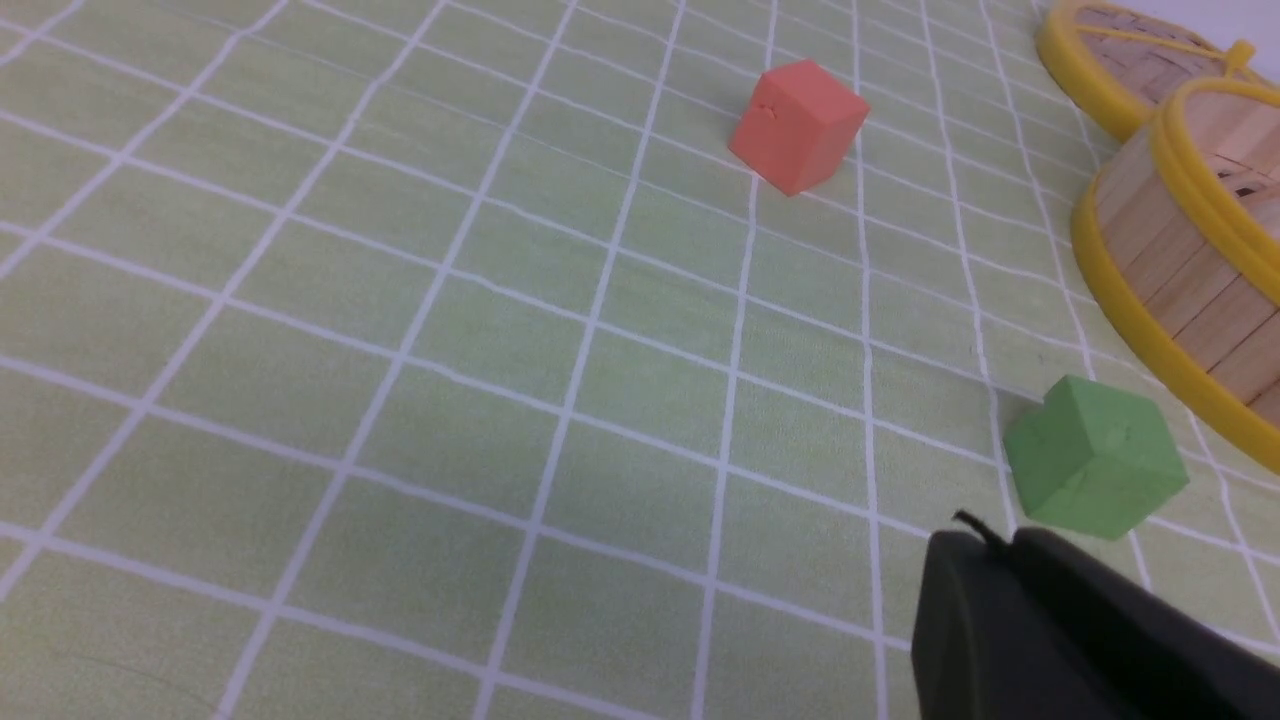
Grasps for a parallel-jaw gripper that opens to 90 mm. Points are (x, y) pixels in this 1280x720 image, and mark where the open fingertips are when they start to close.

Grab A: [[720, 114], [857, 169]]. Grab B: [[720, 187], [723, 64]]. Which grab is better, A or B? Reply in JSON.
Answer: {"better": "A", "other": "slips"}

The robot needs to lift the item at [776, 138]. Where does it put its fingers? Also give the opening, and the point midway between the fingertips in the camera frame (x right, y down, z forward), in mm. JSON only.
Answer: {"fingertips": [[739, 104], [841, 187]], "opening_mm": 57, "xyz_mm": [60, -94, 374]}

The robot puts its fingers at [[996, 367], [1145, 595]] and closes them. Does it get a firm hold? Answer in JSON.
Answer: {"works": true}

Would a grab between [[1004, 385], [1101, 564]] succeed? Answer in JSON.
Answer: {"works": true}

